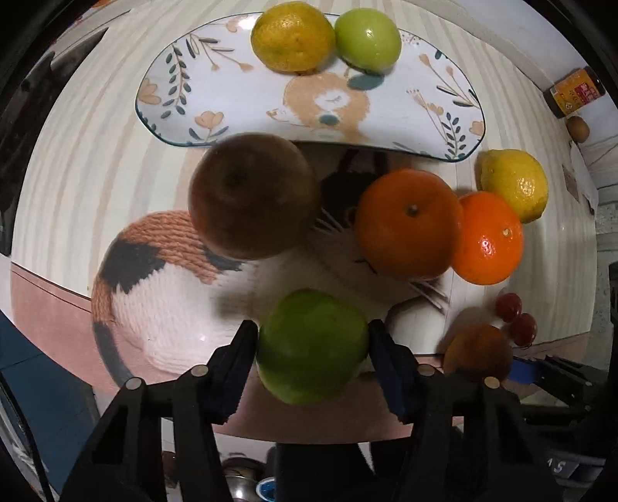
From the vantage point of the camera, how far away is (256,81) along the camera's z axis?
0.136 metres

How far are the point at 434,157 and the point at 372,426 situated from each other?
196 millimetres

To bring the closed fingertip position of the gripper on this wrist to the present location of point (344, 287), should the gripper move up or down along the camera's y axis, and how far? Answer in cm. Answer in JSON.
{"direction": "up", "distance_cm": 2.0}

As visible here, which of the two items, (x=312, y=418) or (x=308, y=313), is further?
(x=312, y=418)

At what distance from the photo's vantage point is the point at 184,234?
5.40 inches

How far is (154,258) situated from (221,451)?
4.155ft

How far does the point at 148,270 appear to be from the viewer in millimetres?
134

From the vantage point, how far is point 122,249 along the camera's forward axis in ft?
0.432

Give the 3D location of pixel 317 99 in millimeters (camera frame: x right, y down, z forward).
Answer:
(5, -115, 140)

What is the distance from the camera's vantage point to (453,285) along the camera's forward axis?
15.5 centimetres

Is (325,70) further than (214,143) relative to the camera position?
Yes

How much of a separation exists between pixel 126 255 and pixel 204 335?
82mm

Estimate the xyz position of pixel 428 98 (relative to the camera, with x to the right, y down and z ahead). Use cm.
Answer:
(10.1, -14.0, 14.9)

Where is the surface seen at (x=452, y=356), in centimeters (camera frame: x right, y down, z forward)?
(9.7, 6.4, 13.2)

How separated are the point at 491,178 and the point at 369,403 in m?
0.190

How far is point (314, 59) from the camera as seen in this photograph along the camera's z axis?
0.117 meters

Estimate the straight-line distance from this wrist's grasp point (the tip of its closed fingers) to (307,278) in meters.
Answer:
0.029

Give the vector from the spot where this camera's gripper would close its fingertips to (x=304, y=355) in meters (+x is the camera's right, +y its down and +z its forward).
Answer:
(-0.002, 0.005, -0.036)

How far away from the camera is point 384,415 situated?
0.148 meters

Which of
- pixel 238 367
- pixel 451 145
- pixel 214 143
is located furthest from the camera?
pixel 451 145

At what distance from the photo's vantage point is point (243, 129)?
13.1 cm

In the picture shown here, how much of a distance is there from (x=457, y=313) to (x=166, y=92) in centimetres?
28.2

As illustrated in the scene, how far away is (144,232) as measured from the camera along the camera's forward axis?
0.134 metres

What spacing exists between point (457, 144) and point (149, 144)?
0.764ft

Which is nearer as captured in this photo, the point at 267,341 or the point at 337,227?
the point at 267,341

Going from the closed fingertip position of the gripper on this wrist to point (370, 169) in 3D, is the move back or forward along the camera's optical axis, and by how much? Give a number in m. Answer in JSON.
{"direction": "forward", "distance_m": 0.020}

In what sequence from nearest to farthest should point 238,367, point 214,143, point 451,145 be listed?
point 238,367 < point 214,143 < point 451,145
